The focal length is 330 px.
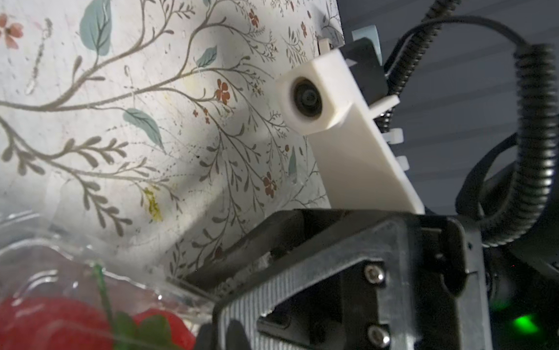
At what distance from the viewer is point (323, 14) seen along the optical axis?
18.13 inches

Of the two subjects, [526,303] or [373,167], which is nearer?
[373,167]

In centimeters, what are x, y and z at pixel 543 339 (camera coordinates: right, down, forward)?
(12.7, 7.5, 19.5)

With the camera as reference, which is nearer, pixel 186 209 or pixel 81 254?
pixel 81 254

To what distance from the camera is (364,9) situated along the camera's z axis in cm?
61.3

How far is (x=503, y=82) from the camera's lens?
0.563m

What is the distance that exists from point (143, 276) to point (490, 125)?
0.599 m

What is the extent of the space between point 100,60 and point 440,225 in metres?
0.145

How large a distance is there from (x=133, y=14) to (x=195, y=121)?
59 millimetres

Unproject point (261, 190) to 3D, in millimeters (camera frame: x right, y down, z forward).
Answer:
(-15, 10, 234)

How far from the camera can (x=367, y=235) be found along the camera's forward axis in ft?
0.413

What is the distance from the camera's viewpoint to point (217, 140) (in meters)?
0.191

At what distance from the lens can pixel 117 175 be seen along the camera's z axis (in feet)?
0.404

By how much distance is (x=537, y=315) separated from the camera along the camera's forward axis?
0.195m

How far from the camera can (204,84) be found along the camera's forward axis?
18.5 cm

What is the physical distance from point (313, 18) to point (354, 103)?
0.315 m

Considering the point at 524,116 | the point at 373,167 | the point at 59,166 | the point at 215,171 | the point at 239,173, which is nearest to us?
the point at 59,166

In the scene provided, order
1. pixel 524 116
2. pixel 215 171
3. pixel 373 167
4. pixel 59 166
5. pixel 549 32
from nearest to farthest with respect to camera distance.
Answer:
pixel 59 166 → pixel 524 116 → pixel 373 167 → pixel 215 171 → pixel 549 32

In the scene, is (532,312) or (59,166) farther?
(532,312)

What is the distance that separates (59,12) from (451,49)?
60.3 cm

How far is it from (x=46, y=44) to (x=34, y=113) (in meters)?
0.025

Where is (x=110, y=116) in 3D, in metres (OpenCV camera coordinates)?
(-0.069, -0.022, 0.123)

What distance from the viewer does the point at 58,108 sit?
103mm
